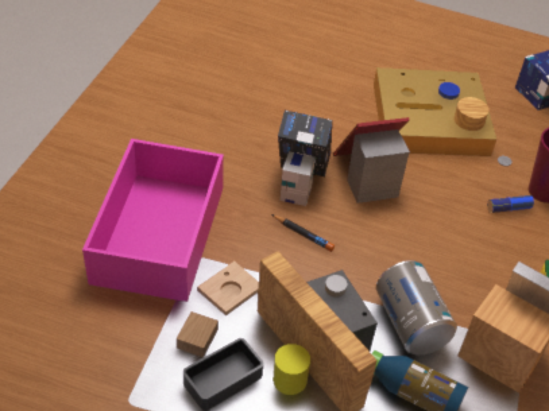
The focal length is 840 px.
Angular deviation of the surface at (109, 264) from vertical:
0 deg
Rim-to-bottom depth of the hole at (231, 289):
0.8 centimeters
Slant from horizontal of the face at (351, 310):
0 deg
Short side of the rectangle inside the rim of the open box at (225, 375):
4.6 centimeters
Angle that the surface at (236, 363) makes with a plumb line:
89 deg
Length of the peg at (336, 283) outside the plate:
1.1 centimeters
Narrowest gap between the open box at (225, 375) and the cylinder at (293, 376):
1.3 centimeters
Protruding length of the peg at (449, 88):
0.8 centimeters
